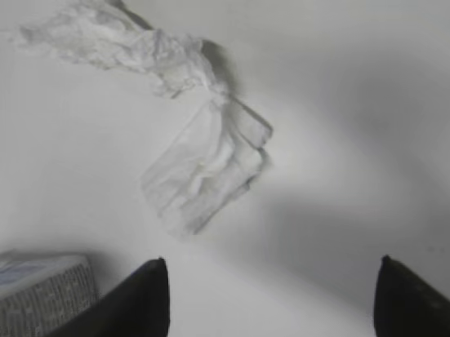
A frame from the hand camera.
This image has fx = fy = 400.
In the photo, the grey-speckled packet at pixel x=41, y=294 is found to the left of the gripper.
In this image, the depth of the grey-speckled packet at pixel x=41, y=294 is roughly one hundred sixty-eight millimetres.
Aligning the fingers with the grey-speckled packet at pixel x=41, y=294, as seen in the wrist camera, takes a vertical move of thirty-one millimetres down.
